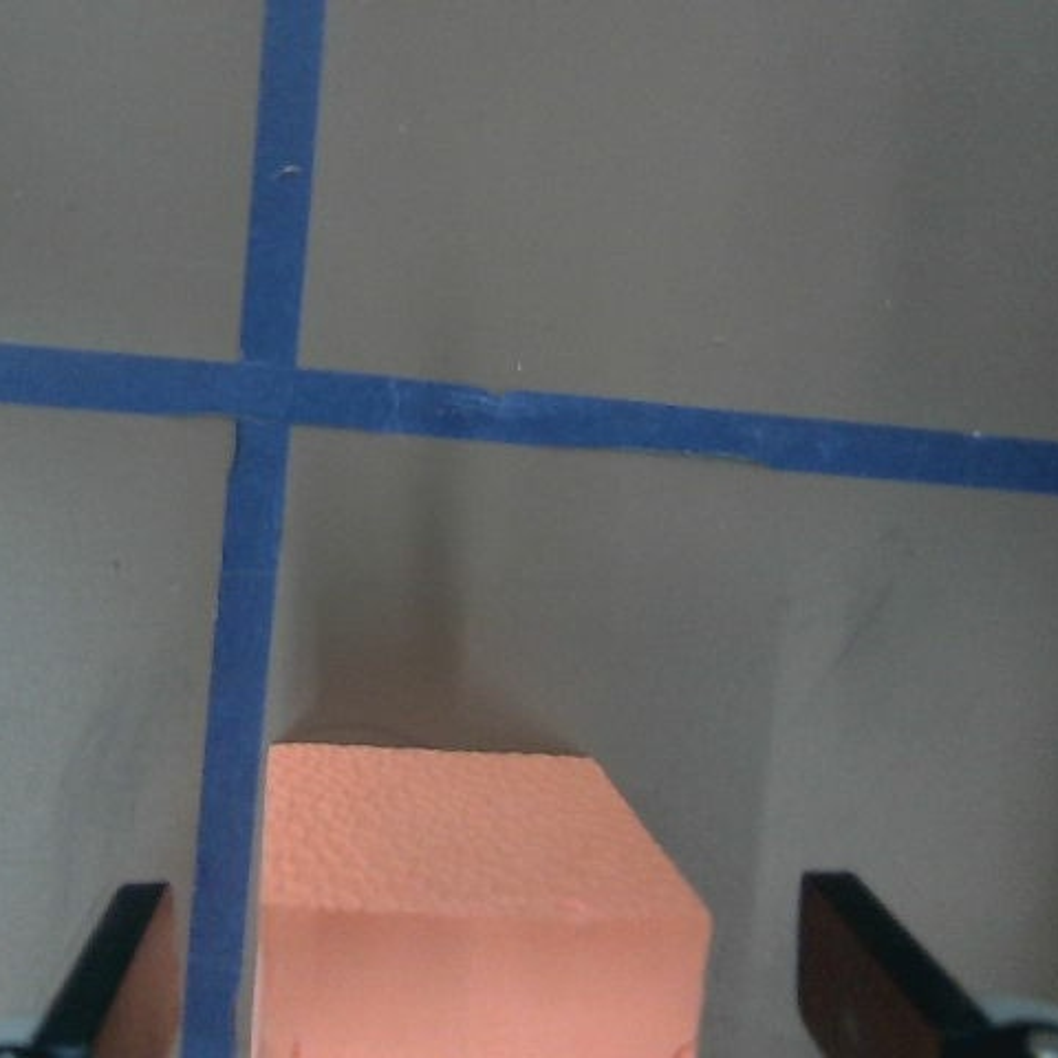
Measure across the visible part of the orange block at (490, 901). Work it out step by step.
Actual size ≈ 5.7 cm
Edge pixels: (261, 901), (699, 901)
Size in the image = 699 - 261 = 438 px
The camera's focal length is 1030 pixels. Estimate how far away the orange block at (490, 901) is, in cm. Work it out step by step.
Distance = focal length · actual size / size in the image = 1030 · 5.7 / 438 = 13.4 cm
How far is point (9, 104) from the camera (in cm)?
16.7
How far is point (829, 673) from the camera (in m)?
0.193
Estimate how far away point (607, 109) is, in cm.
17.5
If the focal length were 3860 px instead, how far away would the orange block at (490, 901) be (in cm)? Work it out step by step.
Distance = focal length · actual size / size in the image = 3860 · 5.7 / 438 = 50.2 cm
